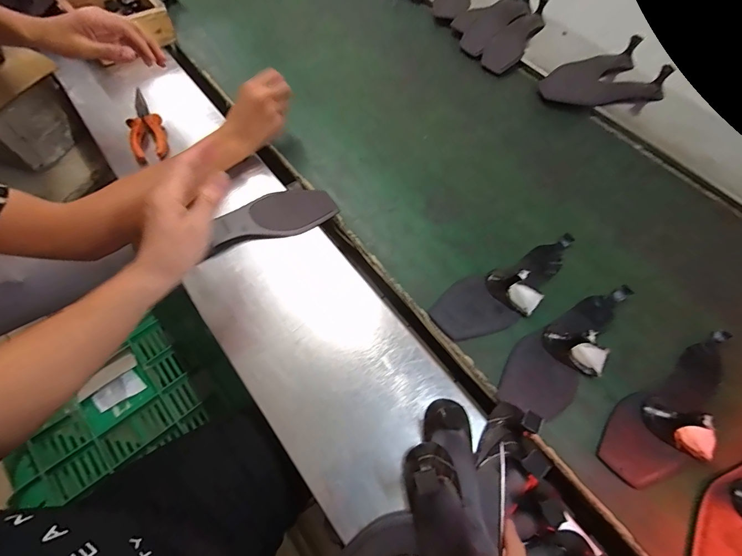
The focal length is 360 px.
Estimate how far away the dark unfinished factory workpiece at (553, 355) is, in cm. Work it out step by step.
Opposite edges: (511, 404), (631, 289)
Real span across the line of sight ~ 21.3 cm
Apparent span = sqrt((631 - 511)**2 + (404 - 289)**2) = 166 px
Depth = focal length * real span / apparent span = 360 * 21.3 / 166 = 46.2 cm
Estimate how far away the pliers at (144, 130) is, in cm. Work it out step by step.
Opposite edges: (138, 88), (160, 160)
Real span across the line of sight ~ 12.5 cm
Apparent span = sqrt((160 - 138)**2 + (160 - 88)**2) = 75 px
Depth = focal length * real span / apparent span = 360 * 12.5 / 75 = 60.0 cm
